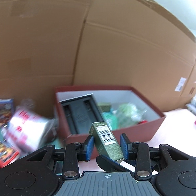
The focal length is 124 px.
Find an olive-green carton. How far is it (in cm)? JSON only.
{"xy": [106, 141], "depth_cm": 13.6}
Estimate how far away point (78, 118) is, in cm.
28.3
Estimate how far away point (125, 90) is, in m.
0.45
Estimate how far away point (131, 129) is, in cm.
27.0
